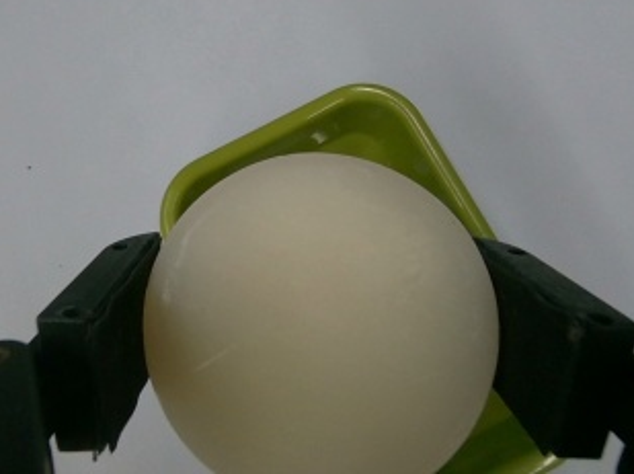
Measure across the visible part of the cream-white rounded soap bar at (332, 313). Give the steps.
True size: about 6.3 cm
Edge pixels: (144, 313), (495, 313)
Size in pixels = 495 - 144 = 351 px
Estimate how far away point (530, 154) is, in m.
0.169
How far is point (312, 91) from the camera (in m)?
0.181
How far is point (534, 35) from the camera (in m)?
0.177
